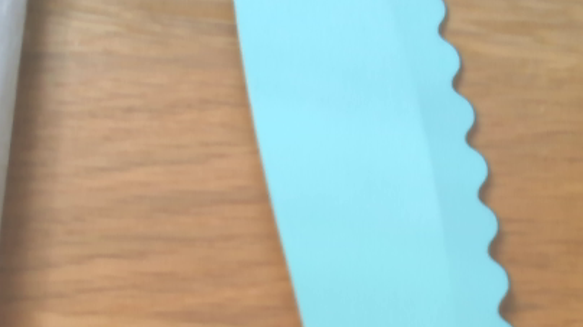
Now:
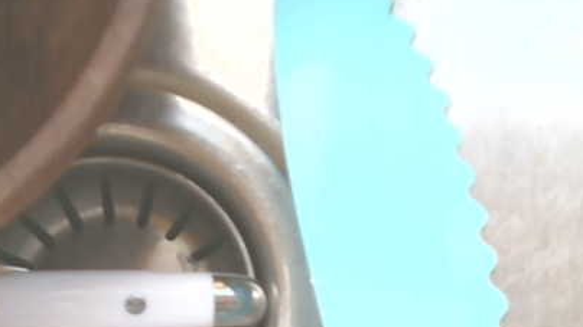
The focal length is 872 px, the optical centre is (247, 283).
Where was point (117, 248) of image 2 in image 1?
out of view
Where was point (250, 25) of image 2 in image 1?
out of view
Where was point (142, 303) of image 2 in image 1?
out of view
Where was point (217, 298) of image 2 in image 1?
out of view
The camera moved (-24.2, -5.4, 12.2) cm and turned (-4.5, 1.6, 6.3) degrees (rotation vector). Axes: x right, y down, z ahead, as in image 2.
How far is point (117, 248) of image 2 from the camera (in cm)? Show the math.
In image 1: out of view, so can't triangulate
Estimated depth ≈ 22.9 cm
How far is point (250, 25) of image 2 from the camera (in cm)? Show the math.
In image 1: out of view, so can't triangulate
Estimated depth ≈ 21.9 cm
